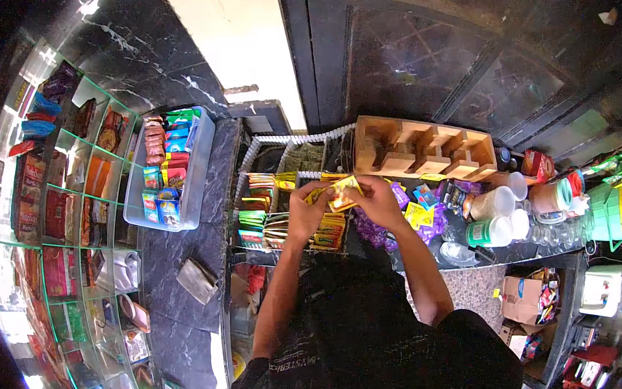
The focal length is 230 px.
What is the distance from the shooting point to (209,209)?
1.785 feet

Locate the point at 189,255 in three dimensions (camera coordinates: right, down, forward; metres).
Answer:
(-0.327, 0.160, 0.525)

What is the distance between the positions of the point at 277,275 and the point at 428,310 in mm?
315

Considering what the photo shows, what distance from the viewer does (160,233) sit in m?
0.547

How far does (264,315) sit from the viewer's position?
384 mm

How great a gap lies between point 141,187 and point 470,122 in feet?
3.471

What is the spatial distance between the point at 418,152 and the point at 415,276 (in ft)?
1.459

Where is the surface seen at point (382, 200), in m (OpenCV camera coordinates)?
(0.134, 0.011, 0.408)

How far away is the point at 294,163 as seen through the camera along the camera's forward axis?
69.3cm

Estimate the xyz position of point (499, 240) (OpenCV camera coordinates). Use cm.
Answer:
(56.2, 13.5, 49.0)

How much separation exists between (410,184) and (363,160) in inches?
7.15

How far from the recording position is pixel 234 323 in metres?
1.066

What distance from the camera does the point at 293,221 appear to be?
42.7 centimetres

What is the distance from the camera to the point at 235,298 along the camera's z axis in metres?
1.102

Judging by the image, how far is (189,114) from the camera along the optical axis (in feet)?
1.711

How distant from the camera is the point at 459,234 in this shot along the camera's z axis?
653 millimetres

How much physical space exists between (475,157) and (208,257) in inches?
34.53
